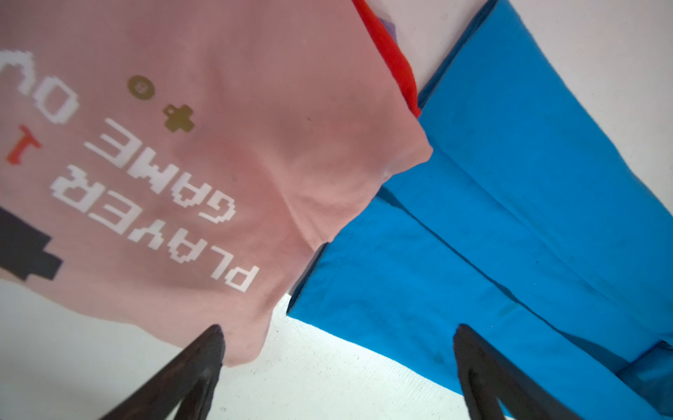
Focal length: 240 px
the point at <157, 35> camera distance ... 0.08 meters
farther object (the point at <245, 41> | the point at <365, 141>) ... the point at <365, 141>
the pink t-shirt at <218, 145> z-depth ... 0.10 meters
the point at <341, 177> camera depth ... 0.13 meters
